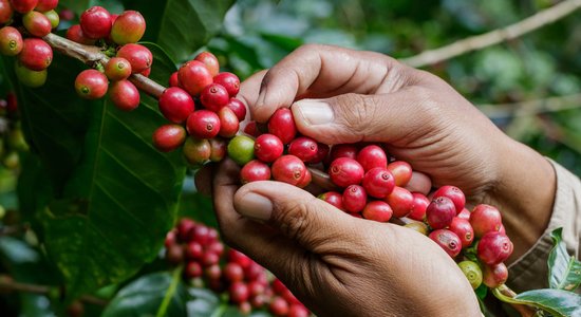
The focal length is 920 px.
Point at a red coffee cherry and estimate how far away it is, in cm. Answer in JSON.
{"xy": [345, 172], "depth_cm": 38.0}
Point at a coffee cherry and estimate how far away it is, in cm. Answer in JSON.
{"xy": [288, 169], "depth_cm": 37.7}
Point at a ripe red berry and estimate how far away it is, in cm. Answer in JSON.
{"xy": [494, 248], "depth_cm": 37.0}
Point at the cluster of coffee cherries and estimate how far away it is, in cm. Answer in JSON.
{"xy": [200, 111], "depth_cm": 37.3}
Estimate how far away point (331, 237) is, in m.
0.375
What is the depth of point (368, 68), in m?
0.479
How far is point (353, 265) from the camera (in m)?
0.381
